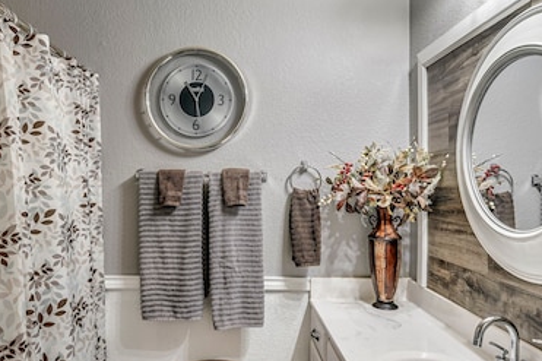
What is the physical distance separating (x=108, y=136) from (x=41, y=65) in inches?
24.9

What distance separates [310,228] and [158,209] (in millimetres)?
731

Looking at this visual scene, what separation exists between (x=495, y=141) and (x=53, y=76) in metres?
1.51

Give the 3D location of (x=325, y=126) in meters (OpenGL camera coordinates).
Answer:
(0.26, 0.26, -1.87)

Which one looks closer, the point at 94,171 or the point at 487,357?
the point at 487,357

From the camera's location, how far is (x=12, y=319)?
942 millimetres

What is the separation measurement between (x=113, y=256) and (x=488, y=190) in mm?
1626

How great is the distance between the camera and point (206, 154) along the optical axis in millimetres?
1825

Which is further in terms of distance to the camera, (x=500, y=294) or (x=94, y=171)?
(x=94, y=171)

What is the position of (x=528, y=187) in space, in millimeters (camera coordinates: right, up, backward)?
(718, -23, -1090)

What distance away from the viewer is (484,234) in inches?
49.5

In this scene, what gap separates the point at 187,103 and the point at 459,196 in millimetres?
1255

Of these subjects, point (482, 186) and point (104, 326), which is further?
point (104, 326)

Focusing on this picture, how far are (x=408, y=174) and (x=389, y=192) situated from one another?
0.34ft

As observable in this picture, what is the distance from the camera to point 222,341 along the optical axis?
1810 mm

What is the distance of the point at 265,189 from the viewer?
184 cm

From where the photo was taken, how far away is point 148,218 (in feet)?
5.67

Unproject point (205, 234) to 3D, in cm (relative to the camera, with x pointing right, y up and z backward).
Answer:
(-32, -27, -179)

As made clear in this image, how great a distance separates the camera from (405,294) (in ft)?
6.03

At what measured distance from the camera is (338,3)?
6.19 feet

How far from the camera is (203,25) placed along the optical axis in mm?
1840
